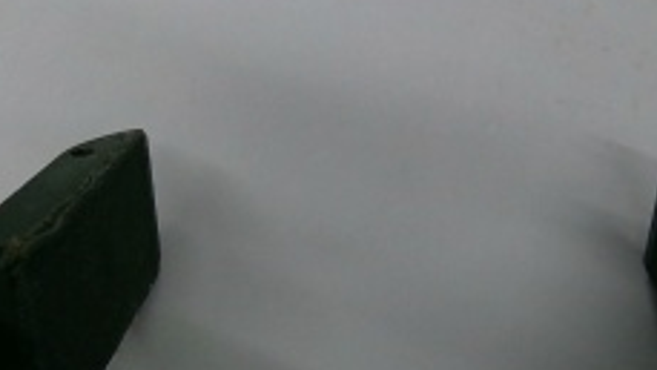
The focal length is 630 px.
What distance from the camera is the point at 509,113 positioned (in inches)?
4.45

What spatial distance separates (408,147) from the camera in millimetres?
111

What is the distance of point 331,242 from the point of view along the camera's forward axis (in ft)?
0.34

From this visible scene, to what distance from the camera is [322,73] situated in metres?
0.12

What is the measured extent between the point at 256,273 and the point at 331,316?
0.55 inches

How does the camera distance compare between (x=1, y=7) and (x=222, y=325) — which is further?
(x=1, y=7)

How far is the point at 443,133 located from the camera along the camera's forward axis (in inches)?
4.40

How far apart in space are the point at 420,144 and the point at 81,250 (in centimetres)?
6.2

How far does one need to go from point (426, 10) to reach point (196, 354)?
77 mm

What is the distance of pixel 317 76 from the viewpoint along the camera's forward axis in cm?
11.7

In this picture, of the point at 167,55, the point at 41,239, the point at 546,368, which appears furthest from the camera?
the point at 167,55

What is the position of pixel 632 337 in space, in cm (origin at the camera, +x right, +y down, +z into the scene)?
(4.7, 2.4, 9.7)

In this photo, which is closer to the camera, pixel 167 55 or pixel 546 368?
pixel 546 368

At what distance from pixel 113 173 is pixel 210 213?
1.27 inches

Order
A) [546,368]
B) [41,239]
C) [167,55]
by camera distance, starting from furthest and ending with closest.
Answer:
[167,55] → [546,368] → [41,239]

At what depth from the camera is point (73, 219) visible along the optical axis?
2.64 inches

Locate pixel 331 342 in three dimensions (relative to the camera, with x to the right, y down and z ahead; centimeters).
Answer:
(0.1, 2.4, 9.8)

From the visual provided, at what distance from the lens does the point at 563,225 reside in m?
0.10

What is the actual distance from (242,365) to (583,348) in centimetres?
5.2

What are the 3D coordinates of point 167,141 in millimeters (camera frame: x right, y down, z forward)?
(-29, -8, 112)

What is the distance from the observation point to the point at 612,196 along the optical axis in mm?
106

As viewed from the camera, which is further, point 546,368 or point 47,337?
point 546,368
